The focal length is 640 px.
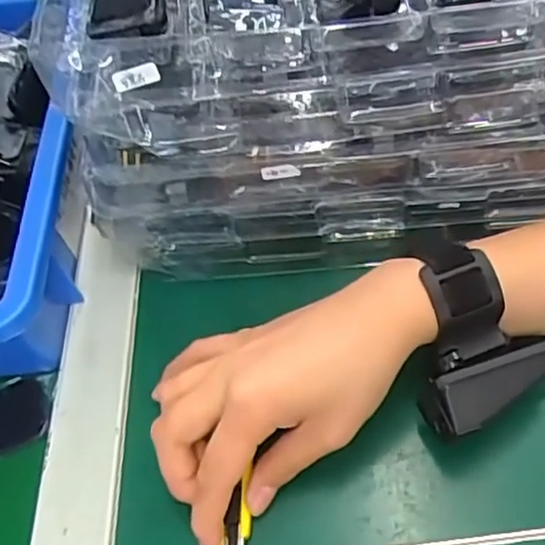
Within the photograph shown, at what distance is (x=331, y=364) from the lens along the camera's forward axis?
0.919 feet

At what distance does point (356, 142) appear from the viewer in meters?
0.327

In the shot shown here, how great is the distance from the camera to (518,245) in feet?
1.023

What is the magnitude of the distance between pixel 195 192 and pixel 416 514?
0.209 m

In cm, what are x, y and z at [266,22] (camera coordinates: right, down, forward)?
(0.0, -11.4, 29.9)

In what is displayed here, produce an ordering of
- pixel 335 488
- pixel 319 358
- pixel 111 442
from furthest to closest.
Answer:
pixel 111 442, pixel 335 488, pixel 319 358

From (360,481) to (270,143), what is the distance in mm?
180

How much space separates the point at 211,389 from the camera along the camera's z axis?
0.297 m

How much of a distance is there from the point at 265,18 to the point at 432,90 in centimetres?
8.5

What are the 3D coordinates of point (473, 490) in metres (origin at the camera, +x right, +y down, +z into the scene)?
(0.102, 0.109, 0.305)

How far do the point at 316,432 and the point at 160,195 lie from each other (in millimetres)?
161

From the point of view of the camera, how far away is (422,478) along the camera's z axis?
1.025ft

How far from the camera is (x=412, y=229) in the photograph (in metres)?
0.364

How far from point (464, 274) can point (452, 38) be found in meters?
0.110

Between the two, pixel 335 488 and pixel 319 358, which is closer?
pixel 319 358

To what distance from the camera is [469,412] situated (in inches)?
11.26

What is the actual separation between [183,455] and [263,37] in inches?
7.74

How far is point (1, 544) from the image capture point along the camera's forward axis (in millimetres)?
350

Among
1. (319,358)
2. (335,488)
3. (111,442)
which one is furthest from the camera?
(111,442)

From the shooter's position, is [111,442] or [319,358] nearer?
[319,358]

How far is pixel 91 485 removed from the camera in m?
0.342

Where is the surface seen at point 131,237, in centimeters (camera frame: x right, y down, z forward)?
(-7.9, -1.9, 39.0)
